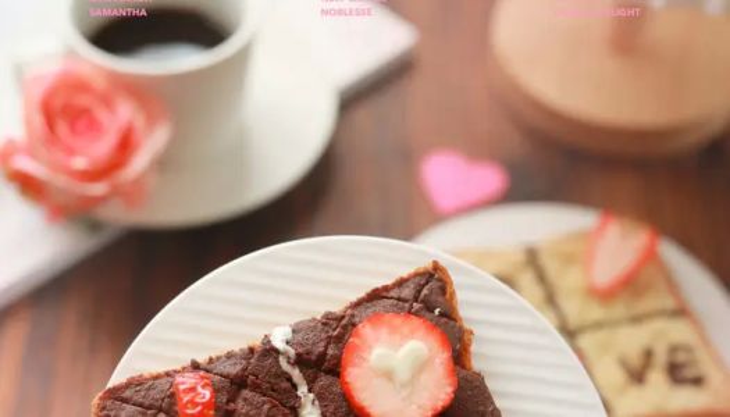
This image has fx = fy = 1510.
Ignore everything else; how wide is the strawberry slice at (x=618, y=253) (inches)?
The strawberry slice at (x=618, y=253): about 0.9 inches.

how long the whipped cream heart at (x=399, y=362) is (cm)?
Best guess, 1.7 centimetres.

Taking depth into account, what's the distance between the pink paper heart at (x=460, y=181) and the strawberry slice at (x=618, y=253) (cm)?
Somewhere around 7.3 centimetres.

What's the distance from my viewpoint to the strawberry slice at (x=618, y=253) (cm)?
About 60.8 centimetres.

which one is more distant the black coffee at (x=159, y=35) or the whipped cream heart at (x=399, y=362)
The black coffee.

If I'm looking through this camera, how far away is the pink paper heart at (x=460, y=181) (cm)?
Depth: 63.4 centimetres.

